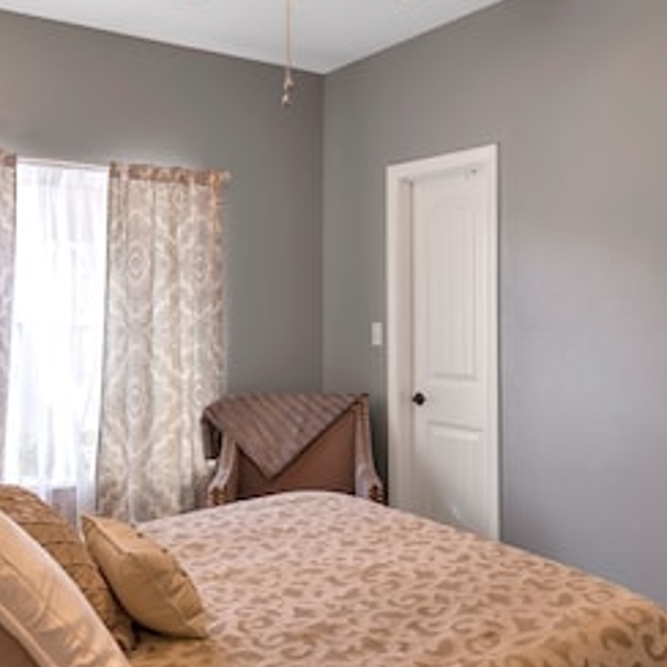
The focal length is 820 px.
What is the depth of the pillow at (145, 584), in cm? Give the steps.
Edge pixels: (97, 515), (189, 638)
True size ≈ 30.3 cm
Apparent size = √((189 − 97)² + (638 − 515)²) = 154 px
Distance = focal length × true size / apparent size = 820 × 30.3 / 154 = 161.3 cm
